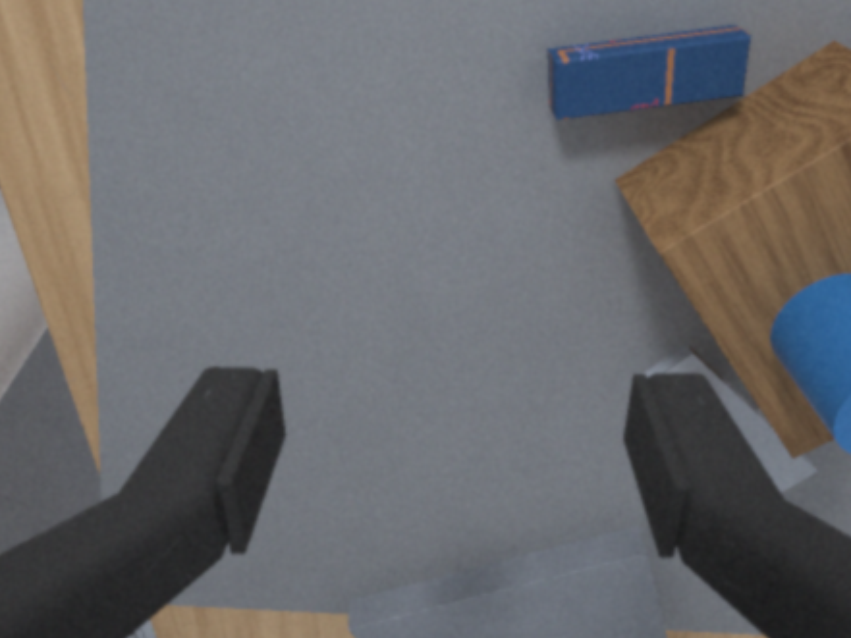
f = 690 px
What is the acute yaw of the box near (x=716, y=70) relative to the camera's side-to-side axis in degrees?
8
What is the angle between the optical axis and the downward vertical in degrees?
38
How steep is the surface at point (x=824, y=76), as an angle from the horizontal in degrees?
90
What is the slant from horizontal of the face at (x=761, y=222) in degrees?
0
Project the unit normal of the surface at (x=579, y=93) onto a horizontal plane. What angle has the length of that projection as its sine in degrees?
0
